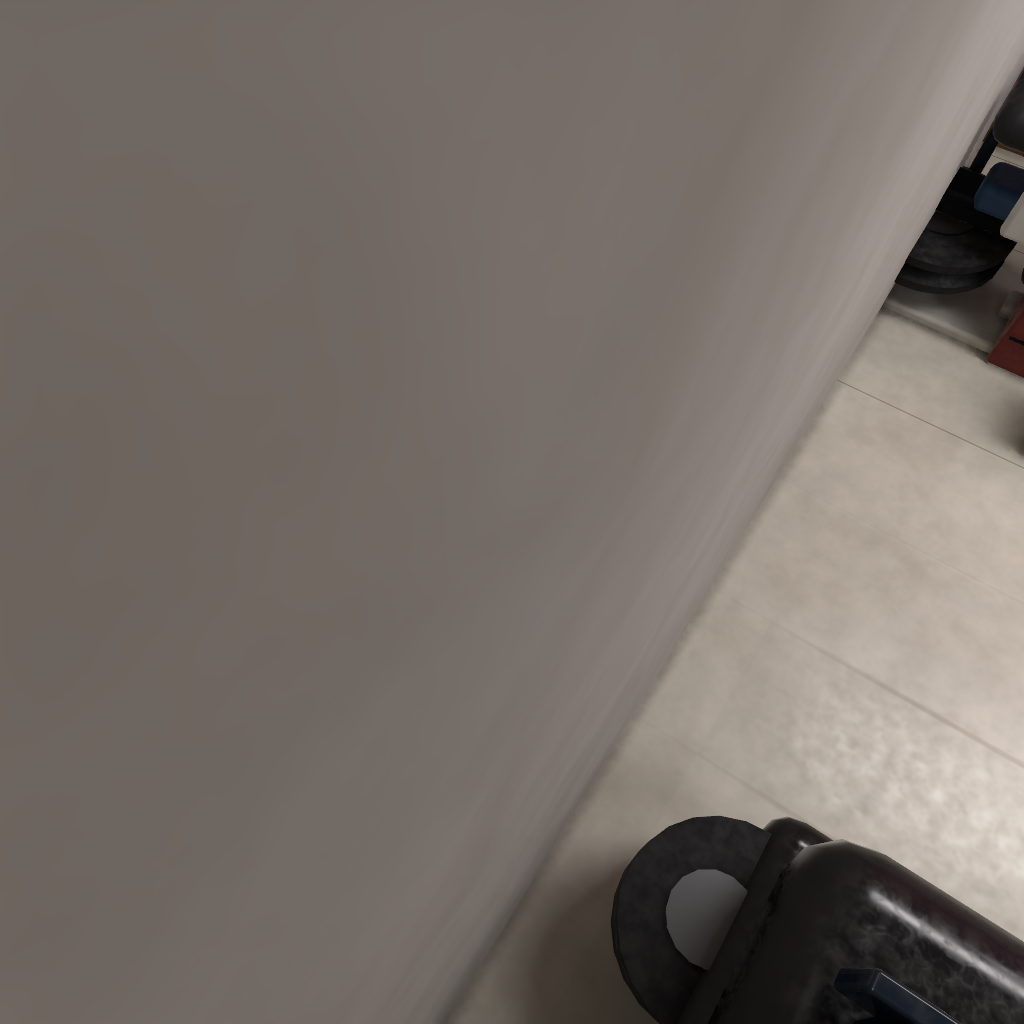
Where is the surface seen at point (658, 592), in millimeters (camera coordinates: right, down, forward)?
(246, 135, 1399)

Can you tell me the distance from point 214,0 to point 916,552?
3.61 m

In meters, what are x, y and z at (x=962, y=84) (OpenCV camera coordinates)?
(0.813, -0.772, 1.507)

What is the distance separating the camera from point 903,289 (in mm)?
3896

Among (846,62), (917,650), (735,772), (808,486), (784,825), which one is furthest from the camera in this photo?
(808,486)

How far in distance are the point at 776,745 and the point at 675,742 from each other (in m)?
0.36

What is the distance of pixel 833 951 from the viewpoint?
194.1 cm

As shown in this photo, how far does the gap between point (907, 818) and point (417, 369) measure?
3142 mm

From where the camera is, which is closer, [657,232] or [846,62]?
[657,232]

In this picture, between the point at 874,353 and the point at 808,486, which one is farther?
the point at 874,353

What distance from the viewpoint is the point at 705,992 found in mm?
2256

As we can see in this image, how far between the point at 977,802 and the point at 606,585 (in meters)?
2.70

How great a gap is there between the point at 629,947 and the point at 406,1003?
1.29 meters

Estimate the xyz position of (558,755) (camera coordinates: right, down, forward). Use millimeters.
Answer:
(74, 388, 1331)

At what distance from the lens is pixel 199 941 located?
0.35 metres

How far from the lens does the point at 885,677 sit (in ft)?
10.15

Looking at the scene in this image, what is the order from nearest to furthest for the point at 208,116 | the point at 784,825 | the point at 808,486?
the point at 208,116, the point at 784,825, the point at 808,486

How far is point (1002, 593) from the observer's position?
3.24 meters

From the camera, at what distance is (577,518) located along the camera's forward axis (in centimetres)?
57.2

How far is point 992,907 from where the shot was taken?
2.73m

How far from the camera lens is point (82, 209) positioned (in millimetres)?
136

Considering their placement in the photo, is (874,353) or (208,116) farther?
(874,353)

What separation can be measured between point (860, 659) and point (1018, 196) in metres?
1.96
